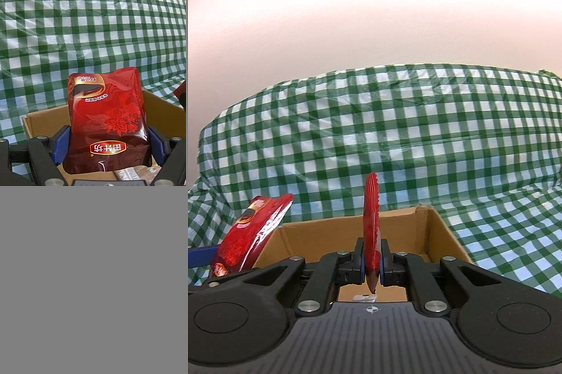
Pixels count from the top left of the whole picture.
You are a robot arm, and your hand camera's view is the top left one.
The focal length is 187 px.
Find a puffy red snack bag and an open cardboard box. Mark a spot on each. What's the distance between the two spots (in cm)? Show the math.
Puffy red snack bag: at (107, 117), depth ≈ 13.8 cm
Open cardboard box: at (164, 103), depth ≈ 39.3 cm
Offset in the image plane ≈ 12.1 cm
Depth offset = 39.3 - 13.8 = 25.5 cm
Distance = √(offset in the image plane² + depth offset²) = √(12.1² + 25.5²) = 28.2 cm
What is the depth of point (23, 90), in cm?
50.2
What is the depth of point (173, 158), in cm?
7.7
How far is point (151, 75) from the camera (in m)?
0.773
